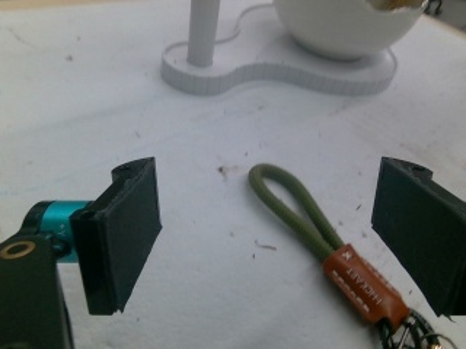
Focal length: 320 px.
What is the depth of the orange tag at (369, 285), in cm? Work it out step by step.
Physical span ≈ 1.9 cm
Edge pixels: (352, 303), (380, 275)
Apparent span = sqrt((380 - 352)^2 + (303 - 275)^2) = 40 px
Depth = focal length * physical span / apparent span = 320 * 1.9 / 40 = 15.2 cm
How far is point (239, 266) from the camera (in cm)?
14.9
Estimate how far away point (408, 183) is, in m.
0.090
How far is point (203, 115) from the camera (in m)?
0.224
